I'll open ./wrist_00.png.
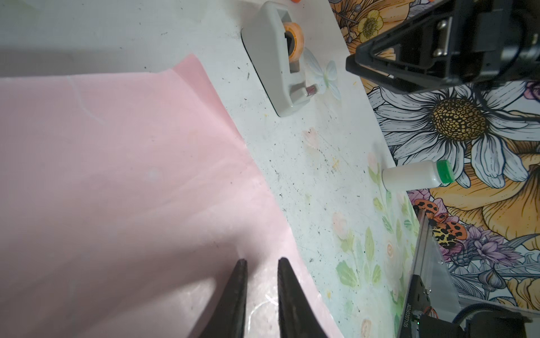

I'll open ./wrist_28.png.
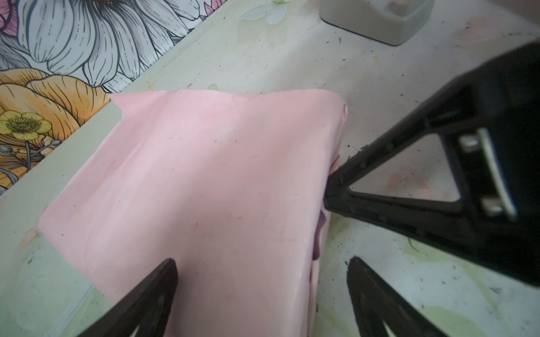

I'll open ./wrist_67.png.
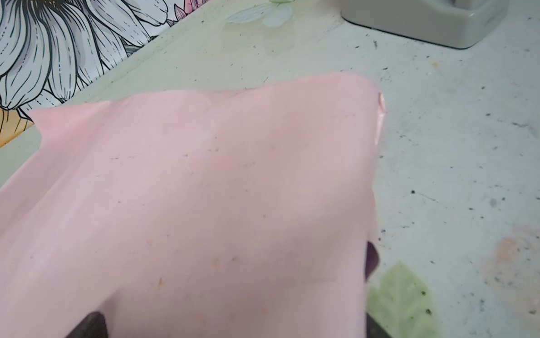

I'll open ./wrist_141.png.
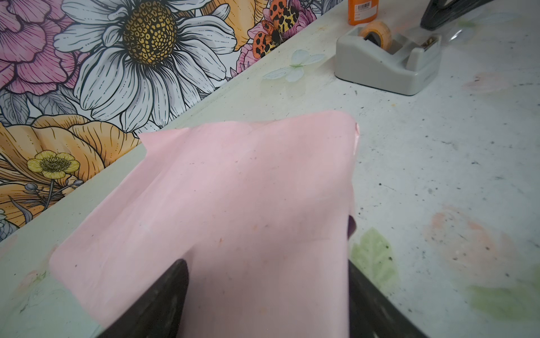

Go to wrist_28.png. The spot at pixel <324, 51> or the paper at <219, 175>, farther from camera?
spot at pixel <324, 51>
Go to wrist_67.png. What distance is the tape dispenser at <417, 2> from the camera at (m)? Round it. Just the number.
0.24
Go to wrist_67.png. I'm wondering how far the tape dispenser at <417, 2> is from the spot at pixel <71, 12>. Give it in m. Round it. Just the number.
0.38
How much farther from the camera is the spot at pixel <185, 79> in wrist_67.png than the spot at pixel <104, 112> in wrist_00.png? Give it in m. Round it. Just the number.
0.24
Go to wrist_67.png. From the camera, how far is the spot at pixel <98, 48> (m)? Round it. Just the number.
0.39
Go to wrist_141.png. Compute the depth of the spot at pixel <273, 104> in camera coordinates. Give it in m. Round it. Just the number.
0.31
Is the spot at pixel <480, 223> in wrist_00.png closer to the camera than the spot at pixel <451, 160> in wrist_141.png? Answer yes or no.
No
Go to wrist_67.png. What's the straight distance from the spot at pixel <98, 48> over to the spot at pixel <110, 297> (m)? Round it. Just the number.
0.39
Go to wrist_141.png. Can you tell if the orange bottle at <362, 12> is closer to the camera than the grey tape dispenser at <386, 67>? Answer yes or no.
No
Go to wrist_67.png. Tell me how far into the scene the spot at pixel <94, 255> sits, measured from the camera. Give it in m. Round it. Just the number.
0.11
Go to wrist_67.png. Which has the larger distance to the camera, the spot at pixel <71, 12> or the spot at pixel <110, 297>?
spot at pixel <71, 12>
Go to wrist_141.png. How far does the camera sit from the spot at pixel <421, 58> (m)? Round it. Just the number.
0.20
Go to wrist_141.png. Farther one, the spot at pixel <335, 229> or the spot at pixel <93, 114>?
spot at pixel <93, 114>
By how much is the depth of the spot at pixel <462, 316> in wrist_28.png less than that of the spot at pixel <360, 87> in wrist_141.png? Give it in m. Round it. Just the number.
0.15
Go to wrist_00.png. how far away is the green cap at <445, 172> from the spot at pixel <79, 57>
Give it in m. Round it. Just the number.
0.51
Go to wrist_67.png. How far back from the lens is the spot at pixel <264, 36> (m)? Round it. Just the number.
0.32
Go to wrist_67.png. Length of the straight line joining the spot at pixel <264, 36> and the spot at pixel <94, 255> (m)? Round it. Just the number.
0.28
